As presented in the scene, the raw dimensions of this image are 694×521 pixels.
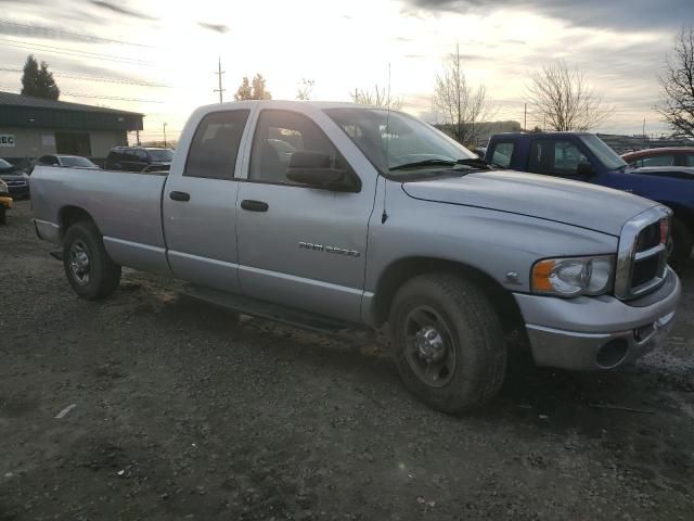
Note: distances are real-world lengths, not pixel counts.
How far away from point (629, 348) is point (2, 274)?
753 cm

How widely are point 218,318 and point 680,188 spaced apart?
5765mm

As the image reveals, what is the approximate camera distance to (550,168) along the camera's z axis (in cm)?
780

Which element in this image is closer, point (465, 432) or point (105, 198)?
point (465, 432)

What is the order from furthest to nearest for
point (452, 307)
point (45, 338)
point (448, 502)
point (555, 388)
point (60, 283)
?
point (60, 283), point (45, 338), point (555, 388), point (452, 307), point (448, 502)

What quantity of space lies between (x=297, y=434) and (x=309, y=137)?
6.73ft

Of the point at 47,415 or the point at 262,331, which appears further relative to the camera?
the point at 262,331

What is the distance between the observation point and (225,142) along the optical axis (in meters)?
4.65

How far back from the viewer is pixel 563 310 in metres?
2.97

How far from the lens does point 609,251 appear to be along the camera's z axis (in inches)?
118

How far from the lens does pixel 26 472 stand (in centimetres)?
295

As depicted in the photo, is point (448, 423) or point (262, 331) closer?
point (448, 423)

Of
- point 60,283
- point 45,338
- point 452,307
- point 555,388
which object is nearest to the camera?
point 452,307

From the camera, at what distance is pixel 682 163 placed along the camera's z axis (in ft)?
31.4

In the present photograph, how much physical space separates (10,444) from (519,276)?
2.99m

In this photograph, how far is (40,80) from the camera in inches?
2854

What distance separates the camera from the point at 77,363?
14.6 ft

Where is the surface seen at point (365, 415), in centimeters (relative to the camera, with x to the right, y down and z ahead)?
(12, 96, 356)

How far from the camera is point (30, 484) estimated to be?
285 centimetres

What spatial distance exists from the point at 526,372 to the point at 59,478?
306 centimetres

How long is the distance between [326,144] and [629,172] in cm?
521

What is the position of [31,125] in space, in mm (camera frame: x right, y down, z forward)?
(-21779, -9334, 39500)

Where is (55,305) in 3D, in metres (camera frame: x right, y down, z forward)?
(-3.07, 0.47, 6.02)
